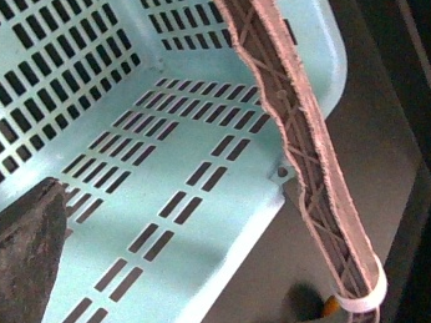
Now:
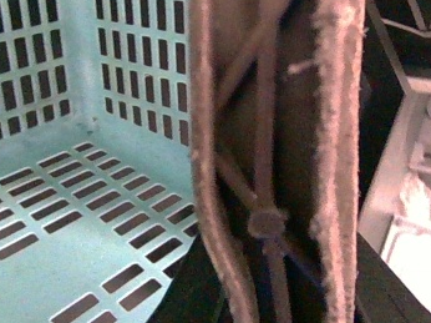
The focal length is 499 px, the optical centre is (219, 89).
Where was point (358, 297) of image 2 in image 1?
on the gripper
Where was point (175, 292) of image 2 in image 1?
on the gripper
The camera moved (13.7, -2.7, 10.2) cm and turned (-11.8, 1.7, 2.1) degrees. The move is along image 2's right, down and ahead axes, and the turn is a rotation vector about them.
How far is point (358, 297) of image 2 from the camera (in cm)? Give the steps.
Match in image 1: it moves with the camera, so can't triangulate
Depth by eye ≈ 7.1 cm
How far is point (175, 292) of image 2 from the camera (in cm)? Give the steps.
Match in image 1: it moves with the camera, so can't triangulate
Depth by eye ≈ 7.2 cm
